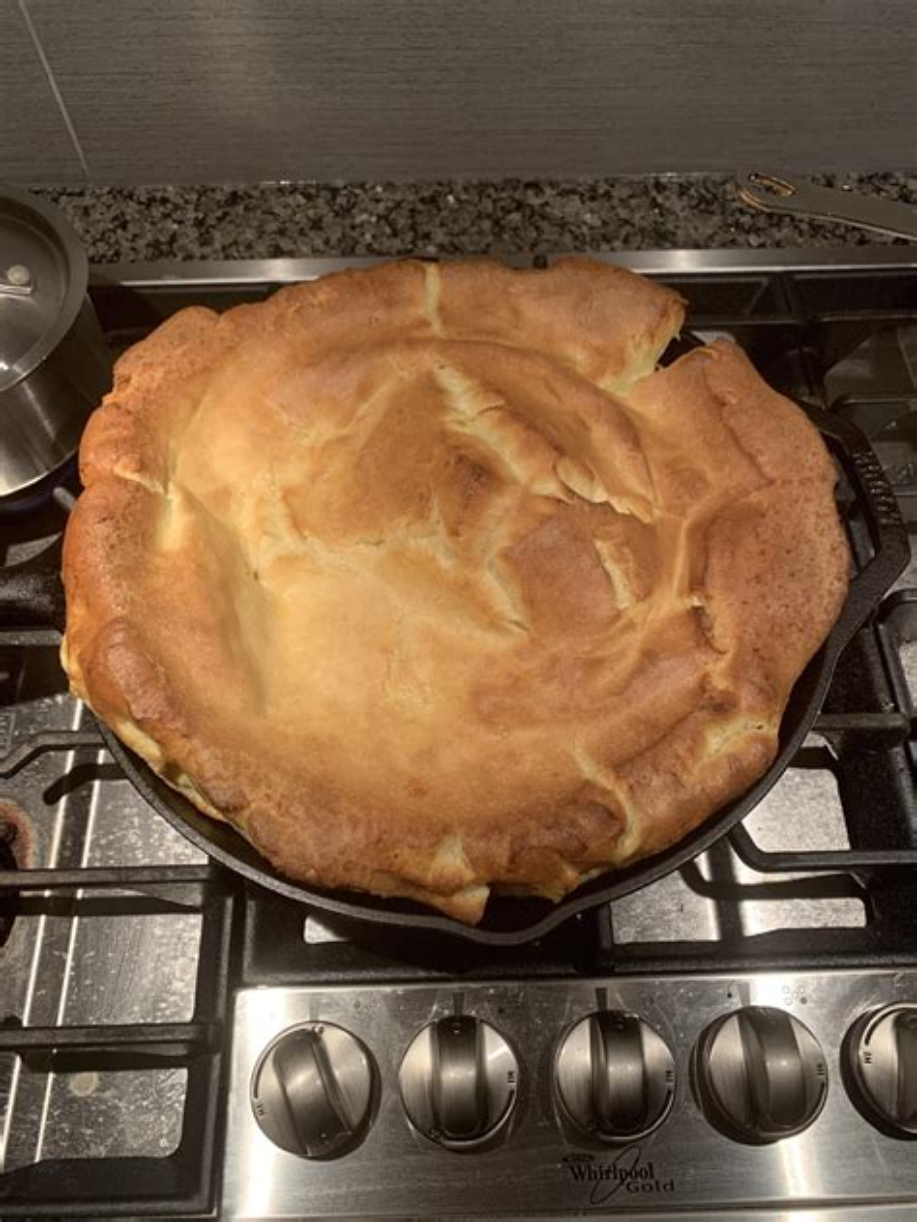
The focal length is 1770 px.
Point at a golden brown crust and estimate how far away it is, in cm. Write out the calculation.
Location: (447, 573)
Opposite edges: (64, 561), (842, 584)
Size in pixels = sqrt((842 - 64)^2 + (584 - 561)^2) = 778 px
Real size: about 30.1 cm
Depth = focal length * real size / size in pixels = 1770 * 30.1 / 778 = 68.5 cm
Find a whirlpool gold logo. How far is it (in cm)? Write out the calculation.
Location: (616, 1176)
Opposite edges: (562, 1166), (674, 1180)
Size in pixels = sqrt((674 - 562)^2 + (1180 - 1166)^2) = 113 px
Real size: about 4.3 cm
Depth = focal length * real size / size in pixels = 1770 * 4.3 / 113 = 67.4 cm
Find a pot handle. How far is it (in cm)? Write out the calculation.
Location: (875, 523)
Opposite edges: (852, 422), (865, 621)
Size in pixels = sqrt((865 - 852)^2 + (621 - 422)^2) = 199 px
Real size: about 8.2 cm
Depth = focal length * real size / size in pixels = 1770 * 8.2 / 199 = 72.9 cm
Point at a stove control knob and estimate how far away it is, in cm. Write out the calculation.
Location: (759, 1076)
Opposite edges: (724, 1016), (796, 1132)
Size in pixels = sqrt((796 - 724)^2 + (1132 - 1016)^2) = 137 px
Real size: about 5.2 cm
Depth = focal length * real size / size in pixels = 1770 * 5.2 / 137 = 67.2 cm
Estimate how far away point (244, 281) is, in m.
0.852
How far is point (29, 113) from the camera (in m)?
0.866
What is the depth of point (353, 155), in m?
0.906
